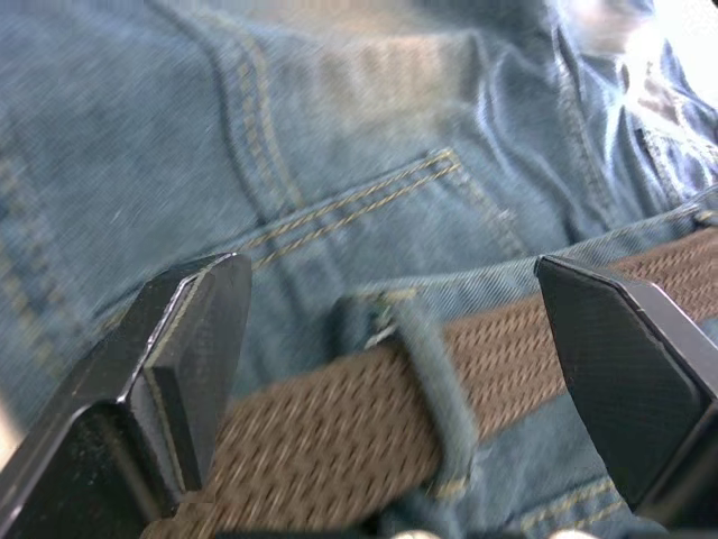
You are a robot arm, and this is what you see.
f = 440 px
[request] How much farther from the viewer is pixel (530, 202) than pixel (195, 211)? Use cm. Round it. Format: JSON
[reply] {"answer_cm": 6}
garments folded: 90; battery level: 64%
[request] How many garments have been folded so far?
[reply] 90 garments
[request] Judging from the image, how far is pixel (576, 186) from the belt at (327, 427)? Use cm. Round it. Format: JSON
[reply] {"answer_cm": 17}
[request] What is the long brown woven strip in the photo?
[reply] It is a brown woven belt.
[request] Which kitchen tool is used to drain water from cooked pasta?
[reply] A colander
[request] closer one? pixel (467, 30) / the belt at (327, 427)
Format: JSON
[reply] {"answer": "belt at (327, 427)"}
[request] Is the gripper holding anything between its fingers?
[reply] No, it doesn't appear to be gripping anything, though its fingers are close to some denim clothing.
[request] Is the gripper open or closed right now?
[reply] The gripper is open, with a wide gap between its two fingers.
